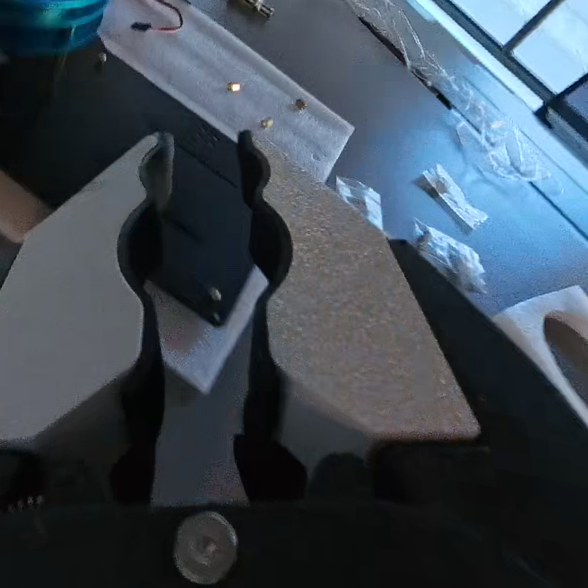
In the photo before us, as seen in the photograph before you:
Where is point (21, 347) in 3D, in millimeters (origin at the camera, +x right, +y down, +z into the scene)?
(-39, 7, 73)

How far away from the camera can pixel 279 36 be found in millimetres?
467

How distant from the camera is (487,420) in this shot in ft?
0.245

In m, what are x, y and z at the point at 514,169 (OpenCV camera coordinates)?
(0.224, -0.139, 0.573)

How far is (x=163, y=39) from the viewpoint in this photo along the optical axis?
0.360 meters

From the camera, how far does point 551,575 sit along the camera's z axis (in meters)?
0.063

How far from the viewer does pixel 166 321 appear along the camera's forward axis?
0.829ft

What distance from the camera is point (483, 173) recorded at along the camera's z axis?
533 mm

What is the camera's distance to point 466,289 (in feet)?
1.351

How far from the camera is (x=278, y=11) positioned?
0.493 m

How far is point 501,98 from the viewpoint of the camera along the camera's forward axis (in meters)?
0.689
